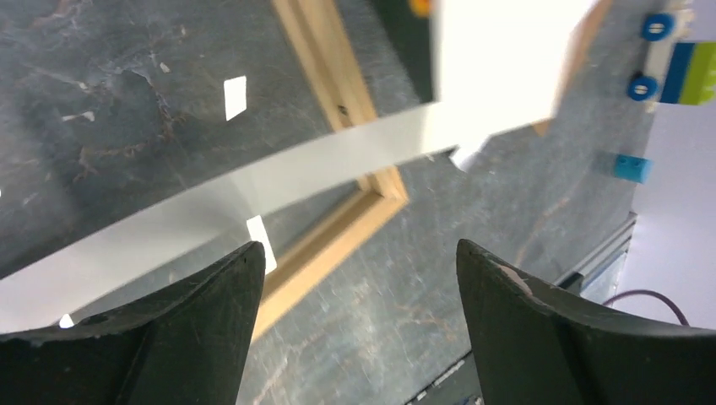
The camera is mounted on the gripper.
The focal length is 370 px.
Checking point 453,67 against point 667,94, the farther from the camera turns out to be point 667,94.
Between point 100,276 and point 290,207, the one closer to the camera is point 100,276.
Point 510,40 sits 0.121 meters from the camera.
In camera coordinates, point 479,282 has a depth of 0.118 meters.
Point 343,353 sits 0.254 meters from the camera.
